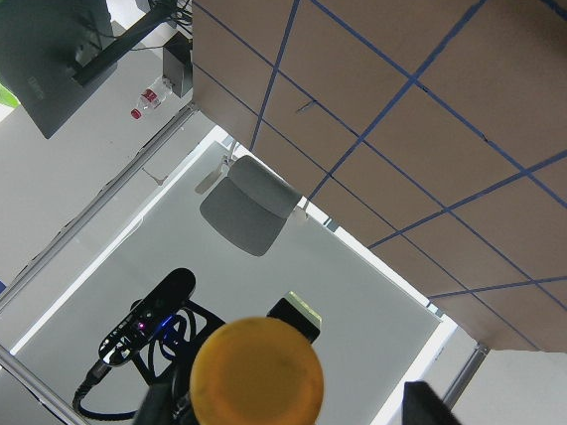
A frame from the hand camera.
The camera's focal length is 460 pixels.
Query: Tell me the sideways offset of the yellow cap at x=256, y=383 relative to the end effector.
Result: 10mm to the left
